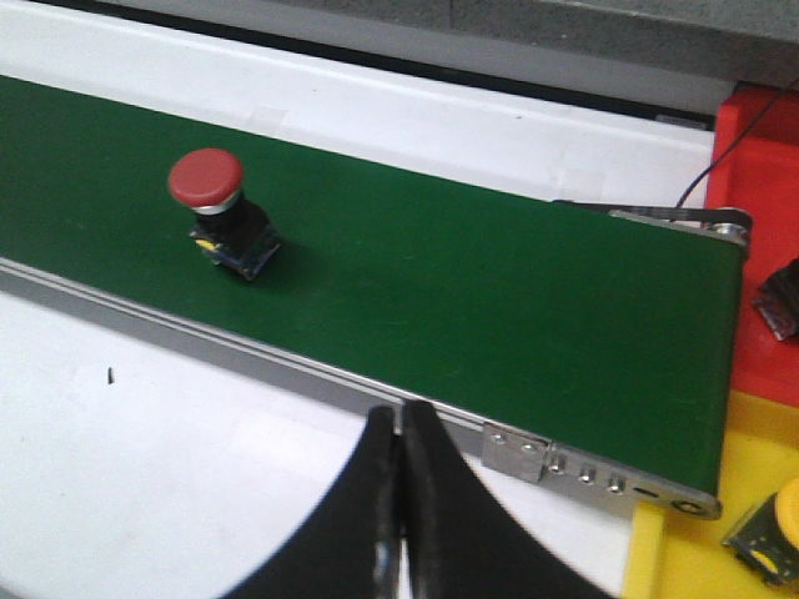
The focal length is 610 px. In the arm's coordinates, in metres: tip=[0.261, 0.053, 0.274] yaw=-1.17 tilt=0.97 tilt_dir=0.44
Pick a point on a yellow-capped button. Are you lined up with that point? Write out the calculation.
Yellow-capped button: pixel (773, 530)
Where the gripper would land if lowered vertically: below the image
Gap right in the image ≈ 0.158 m
Gap up in the image ≈ 0.031 m
Image right, in the arm's axes = (cos(yaw), sin(yaw)) = (cos(-1.17), sin(-1.17)) = (0.390, -0.921)
Image up, in the arm's axes = (-sin(yaw), cos(yaw)) = (0.921, 0.390)
Move = gap right * image right + gap up * image up = 0.158 * (0.390, -0.921) + 0.031 * (0.921, 0.390) = (0.090, -0.133) m
New position = tip + move = (0.261, 0.053) + (0.090, -0.133) = (0.351, -0.080) m
Length of the move = sqrt(0.090^2 + (-0.133)^2) = 0.161 m
Lined up (within 0.02 m)? 0.161 >= 0.02, so no
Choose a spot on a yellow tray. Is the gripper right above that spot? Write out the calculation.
Yellow tray: pixel (698, 549)
Where the gripper would land if lowered vertically: below the image
Gap right in the image ≈ 0.138 m
Gap up in the image ≈ 0.033 m
Image right, in the arm's axes = (cos(yaw), sin(yaw)) = (cos(-1.17), sin(-1.17)) = (0.390, -0.921)
Image up, in the arm's axes = (-sin(yaw), cos(yaw)) = (0.921, 0.390)
Move = gap right * image right + gap up * image up = 0.138 * (0.390, -0.921) + 0.033 * (0.921, 0.390) = (0.084, -0.114) m
New position = tip + move = (0.261, 0.053) + (0.084, -0.114) = (0.345, -0.061) m
Length of the move = sqrt(0.084^2 + (-0.114)^2) = 0.142 m
Lined up (within 0.02 m)? 0.142 >= 0.02, so no
